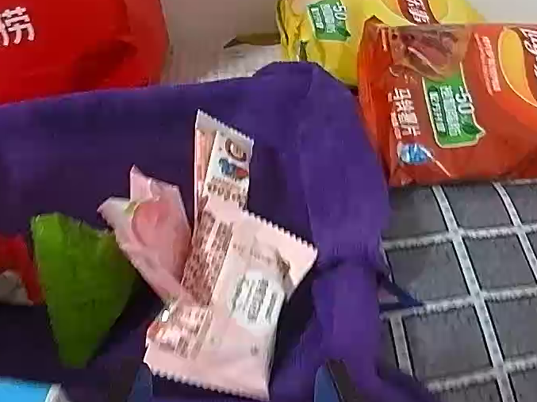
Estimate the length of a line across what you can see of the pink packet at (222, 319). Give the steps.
True span ≈ 7.7 cm
Edge pixels: (200, 385), (257, 218)
Apparent span = √((257 - 200)² + (385 - 218)²) = 176 px
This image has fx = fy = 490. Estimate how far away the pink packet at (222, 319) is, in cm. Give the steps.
Depth = focal length × true span / apparent span = 490 × 7.7 / 176 = 21.4 cm
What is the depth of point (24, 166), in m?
0.311
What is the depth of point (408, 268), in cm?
23.1
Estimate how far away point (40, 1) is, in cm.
26.8
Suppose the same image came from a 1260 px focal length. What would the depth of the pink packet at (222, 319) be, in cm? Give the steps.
Depth = focal length × true span / apparent span = 1260 × 7.7 / 176 = 55.1 cm
